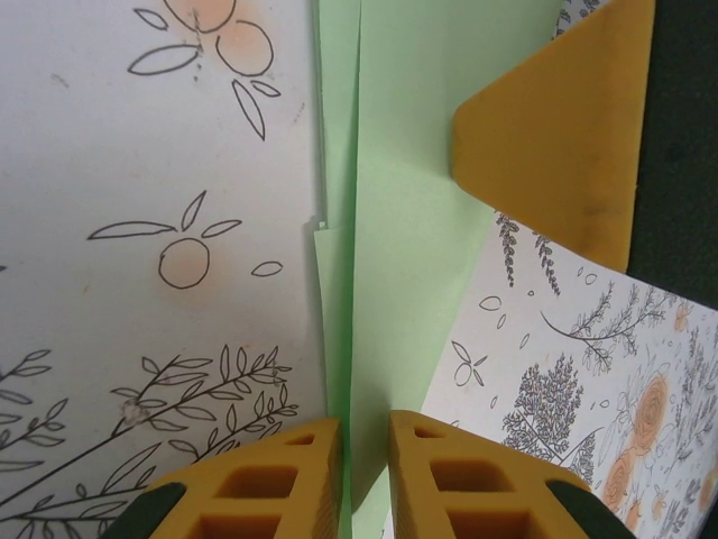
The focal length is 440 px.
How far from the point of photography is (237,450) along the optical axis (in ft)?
0.245

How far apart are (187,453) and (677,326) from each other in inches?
9.70

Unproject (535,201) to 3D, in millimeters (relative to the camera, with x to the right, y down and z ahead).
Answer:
(28, -11, 69)

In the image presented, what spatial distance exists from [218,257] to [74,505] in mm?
43

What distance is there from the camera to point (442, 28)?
0.093 m

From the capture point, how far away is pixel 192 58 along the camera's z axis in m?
0.068

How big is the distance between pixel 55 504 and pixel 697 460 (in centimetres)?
35.7

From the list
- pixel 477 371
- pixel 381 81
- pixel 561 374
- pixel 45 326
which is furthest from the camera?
pixel 561 374

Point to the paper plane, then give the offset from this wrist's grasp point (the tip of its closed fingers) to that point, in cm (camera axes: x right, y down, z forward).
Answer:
(404, 225), offset (0.9, -4.4, 0.1)

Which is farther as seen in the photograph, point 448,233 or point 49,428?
point 448,233

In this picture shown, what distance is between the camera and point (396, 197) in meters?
0.092

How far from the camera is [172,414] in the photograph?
73mm

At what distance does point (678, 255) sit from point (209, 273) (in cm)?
6.8

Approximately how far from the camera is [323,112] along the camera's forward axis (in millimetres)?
82

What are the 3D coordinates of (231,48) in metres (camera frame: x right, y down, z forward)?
(-0.020, -0.036, 0.071)

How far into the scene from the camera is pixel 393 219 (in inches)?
3.63

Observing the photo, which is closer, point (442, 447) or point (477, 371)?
point (442, 447)

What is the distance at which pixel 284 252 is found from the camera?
82mm
